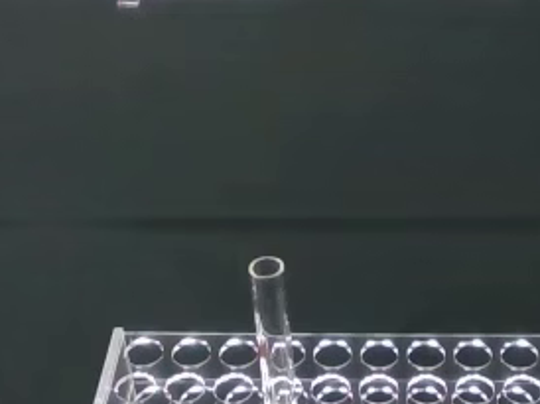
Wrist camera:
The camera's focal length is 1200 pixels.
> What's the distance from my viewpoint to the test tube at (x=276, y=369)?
roughly 57.5 centimetres
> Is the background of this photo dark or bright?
Dark
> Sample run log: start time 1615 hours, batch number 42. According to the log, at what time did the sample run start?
1615 hours
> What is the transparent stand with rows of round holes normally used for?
It is used to hold test tubes upright.
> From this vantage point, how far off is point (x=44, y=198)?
roughly 84.7 centimetres
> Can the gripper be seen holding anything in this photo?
No, nothing visibly held
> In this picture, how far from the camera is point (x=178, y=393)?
roughly 61.6 centimetres
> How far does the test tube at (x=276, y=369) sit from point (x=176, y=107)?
roughly 39.5 centimetres
